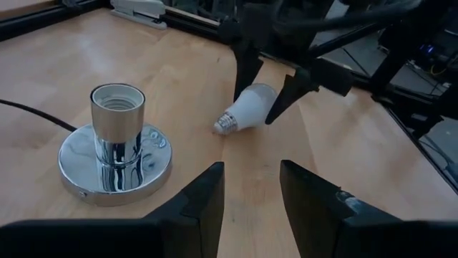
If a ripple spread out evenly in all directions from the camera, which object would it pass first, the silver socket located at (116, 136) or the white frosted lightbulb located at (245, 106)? the silver socket
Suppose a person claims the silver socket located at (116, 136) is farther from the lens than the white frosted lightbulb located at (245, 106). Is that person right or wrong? wrong
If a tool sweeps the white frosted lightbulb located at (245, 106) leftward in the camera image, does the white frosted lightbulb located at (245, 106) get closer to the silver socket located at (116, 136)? yes
